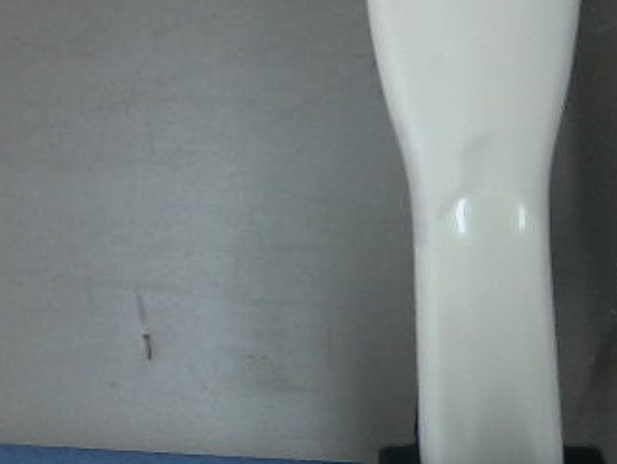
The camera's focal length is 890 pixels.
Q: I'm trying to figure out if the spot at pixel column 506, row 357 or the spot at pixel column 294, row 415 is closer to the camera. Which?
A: The spot at pixel column 506, row 357
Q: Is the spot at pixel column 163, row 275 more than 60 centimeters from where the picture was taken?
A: No
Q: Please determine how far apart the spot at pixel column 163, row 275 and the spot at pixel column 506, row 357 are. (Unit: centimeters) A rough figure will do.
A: Approximately 20 centimeters
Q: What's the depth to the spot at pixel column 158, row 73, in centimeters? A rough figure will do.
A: Approximately 31 centimeters
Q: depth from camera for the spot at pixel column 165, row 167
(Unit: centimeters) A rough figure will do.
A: Approximately 32 centimeters
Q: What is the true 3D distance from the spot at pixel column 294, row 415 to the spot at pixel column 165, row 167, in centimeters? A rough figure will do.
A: Approximately 10 centimeters
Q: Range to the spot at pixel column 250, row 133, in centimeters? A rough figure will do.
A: Approximately 31 centimeters
